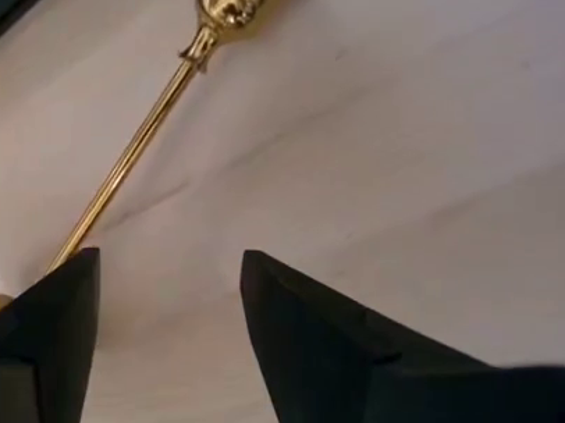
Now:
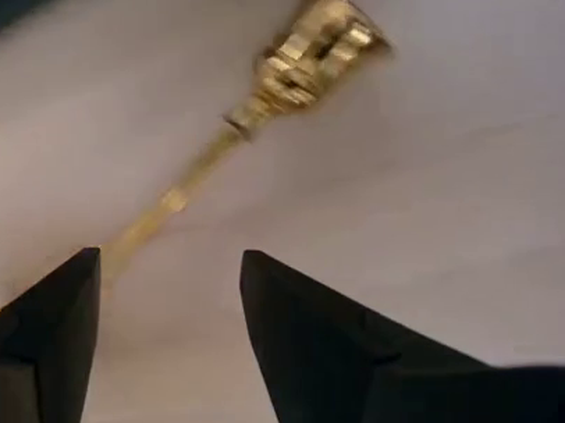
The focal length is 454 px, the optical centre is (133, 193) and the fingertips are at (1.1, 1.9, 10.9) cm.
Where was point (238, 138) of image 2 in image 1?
[193, 71]
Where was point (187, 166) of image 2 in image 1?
[154, 113]
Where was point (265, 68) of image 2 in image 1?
out of view
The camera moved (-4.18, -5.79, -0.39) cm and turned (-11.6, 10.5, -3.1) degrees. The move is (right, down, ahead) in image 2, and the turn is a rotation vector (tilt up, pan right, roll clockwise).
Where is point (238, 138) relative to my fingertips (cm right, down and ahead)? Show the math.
In image 1: (193, 71)
Lens distortion: small
With the camera's turn undone = (193, 71) rotated by (11.6, -10.5, 3.1) degrees = (120, -32)
Shift in y = -32 - 138 = -170 px
Pixels from centre = -32 - 193 = -225 px
Depth = (focal length * move down - pixels from centre * move ahead) / shift = (454 * (-5.79) - (-225) * (-0.39)) / (-170) = (-2628.66 - 87.75) / (-170) = -2716.41 / (-170) = 16.0 cm
Right of the camera = (x - centre x) * depth / focal length = (238 - 133) * 16.0 / 454 = 3.7 cm
Down from the camera = (y - centre y) * depth / focal length = (138 - 193) * 16.0 / 454 = -1.9 cm
From the fingertips = (right, down, depth) - fingertips = (3.7, -1.9, 16.0) - (1.1, 1.9, 10.9) = (2.6, -3.8, 5.1) cm
Would the fingertips close on that exact spot? no
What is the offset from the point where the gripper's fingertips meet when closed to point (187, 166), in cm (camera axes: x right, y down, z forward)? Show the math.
In image 1: (154, 113)
Lens distortion: small
With the camera's turn undone = (154, 113) rotated by (11.6, -10.5, 3.1) degrees = (76, 11)
Shift in y = 11 - 166 = -155 px
Pixels from centre = 11 - 193 = -182 px
Depth = (focal length * move down - pixels from centre * move ahead) / shift = (454 * (-5.79) - (-182) * (-0.39)) / (-155) = (-2628.66 - 70.98) / (-155) = -2699.64 / (-155) = 17.4 cm
Right of the camera = (x - centre x) * depth / focal length = (187 - 133) * 17.4 / 454 = 2.1 cm
Down from the camera = (y - centre y) * depth / focal length = (166 - 193) * 17.4 / 454 = -1.0 cm
From the fingertips = (right, down, depth) - fingertips = (2.1, -1.0, 17.4) - (1.1, 1.9, 10.9) = (1.0, -2.9, 6.5) cm
Would the fingertips close on that exact spot? no
